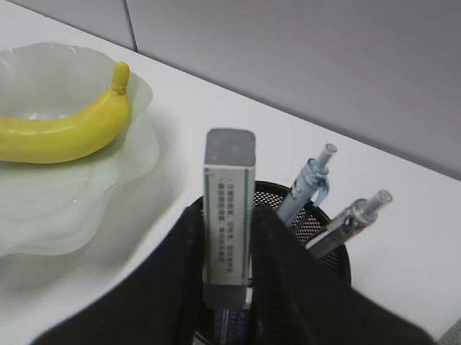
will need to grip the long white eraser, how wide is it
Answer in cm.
1.5cm
